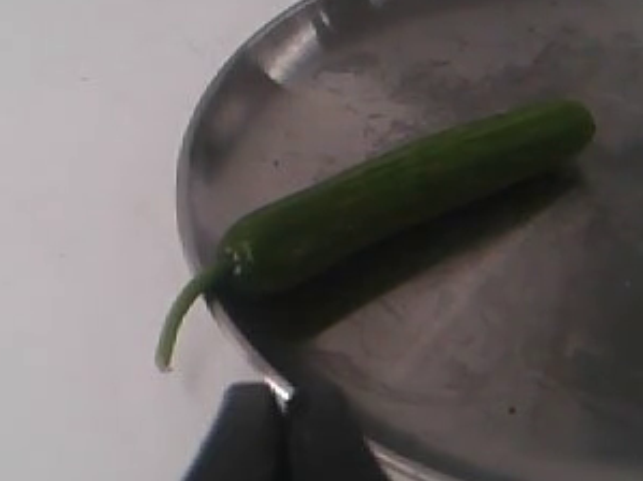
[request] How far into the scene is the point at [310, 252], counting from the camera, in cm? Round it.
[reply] about 30 centimetres
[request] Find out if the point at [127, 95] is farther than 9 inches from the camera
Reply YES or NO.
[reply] YES
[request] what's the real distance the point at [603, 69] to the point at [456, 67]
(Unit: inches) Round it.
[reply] about 2 inches
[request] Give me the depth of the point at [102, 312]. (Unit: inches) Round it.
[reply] about 12 inches
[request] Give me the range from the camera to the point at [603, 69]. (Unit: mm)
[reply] about 372 millimetres
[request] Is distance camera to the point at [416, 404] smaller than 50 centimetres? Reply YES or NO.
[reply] YES
